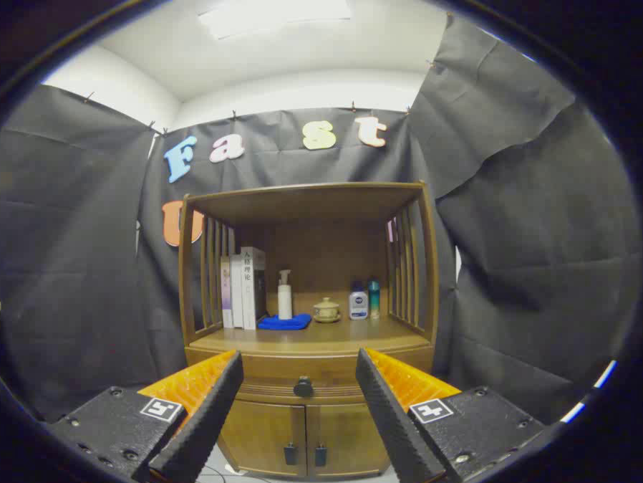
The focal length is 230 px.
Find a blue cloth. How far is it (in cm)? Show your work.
Pixel: (271, 323)
Edges: (260, 322), (309, 322)
Apparent size = 309 - 260 = 49 px
Physical size ≈ 14.4 cm
Depth = focal length × physical size / apparent size = 230 × 14.4 / 49 = 67.6 cm
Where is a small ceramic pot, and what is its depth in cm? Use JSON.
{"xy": [325, 309], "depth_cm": 69.5}
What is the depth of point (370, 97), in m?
1.408
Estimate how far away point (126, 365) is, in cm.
81.9
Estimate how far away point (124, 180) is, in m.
0.962
